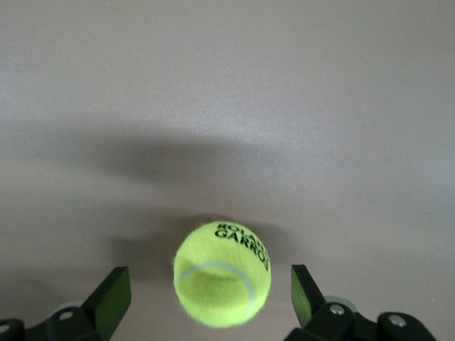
In the left-right direction, the yellow-green tennis ball is displaced from the claw by 0.3 inches to the right.
